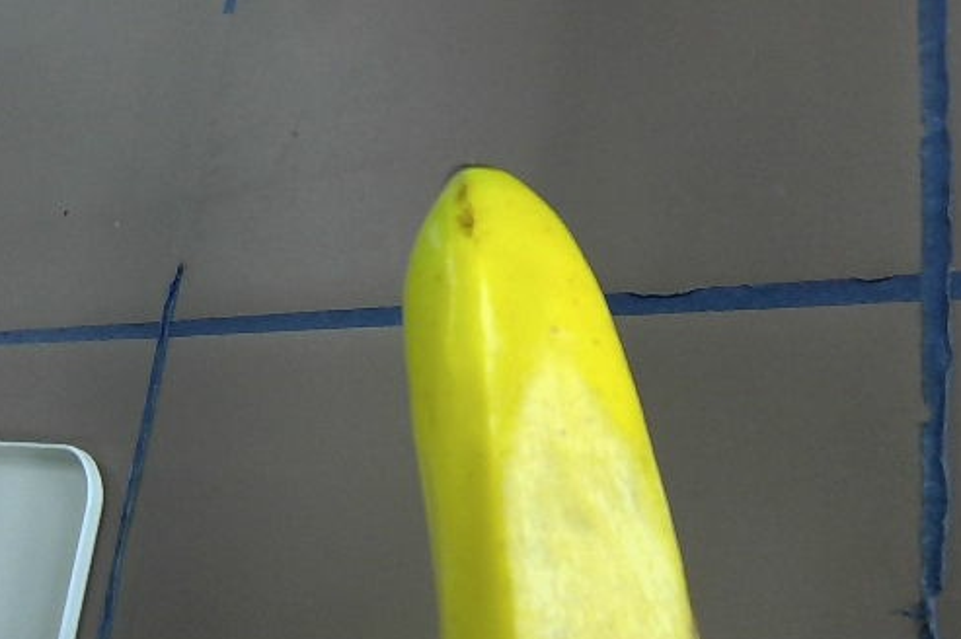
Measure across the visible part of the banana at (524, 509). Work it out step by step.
Actual span ≈ 3.7 cm
Endpoints: (428, 520), (662, 495)
Span in the image = √((662 - 428)² + (520 - 495)²) = 235 px
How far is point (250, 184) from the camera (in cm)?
51.4
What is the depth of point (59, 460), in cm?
53.5
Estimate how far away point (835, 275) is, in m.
0.331
